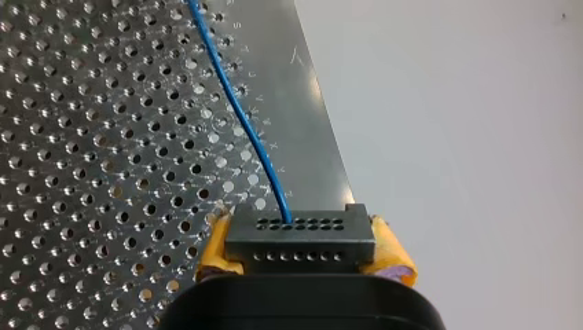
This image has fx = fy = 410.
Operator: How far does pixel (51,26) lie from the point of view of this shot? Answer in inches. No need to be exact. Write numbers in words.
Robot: twelve inches
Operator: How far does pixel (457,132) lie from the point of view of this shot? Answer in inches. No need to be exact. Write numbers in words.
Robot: fourteen inches
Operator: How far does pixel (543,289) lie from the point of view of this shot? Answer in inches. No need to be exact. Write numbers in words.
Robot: fifteen inches
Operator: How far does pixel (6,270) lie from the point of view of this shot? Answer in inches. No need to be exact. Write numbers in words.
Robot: twelve inches
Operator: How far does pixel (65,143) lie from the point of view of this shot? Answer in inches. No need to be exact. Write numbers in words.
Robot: twelve inches
